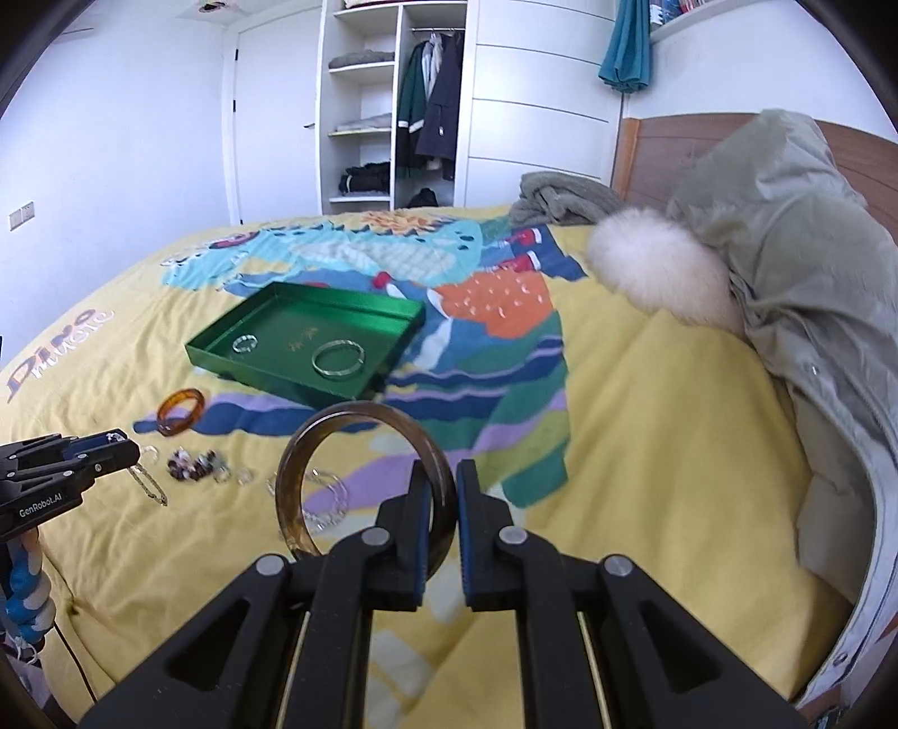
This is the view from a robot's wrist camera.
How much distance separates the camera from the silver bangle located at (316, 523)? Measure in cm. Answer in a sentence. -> The distance from the camera to the silver bangle located at (316, 523) is 25.5 cm.
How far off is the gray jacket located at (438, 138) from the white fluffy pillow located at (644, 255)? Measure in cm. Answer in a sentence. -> A straight line from the white fluffy pillow located at (644, 255) to the gray jacket located at (438, 138) would be 139.4 cm long.
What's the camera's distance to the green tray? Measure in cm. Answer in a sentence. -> The range from the camera to the green tray is 45.7 cm.
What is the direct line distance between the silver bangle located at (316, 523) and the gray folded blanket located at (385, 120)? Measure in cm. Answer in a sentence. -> The estimated distance from the gray folded blanket located at (385, 120) to the silver bangle located at (316, 523) is 181.9 cm.
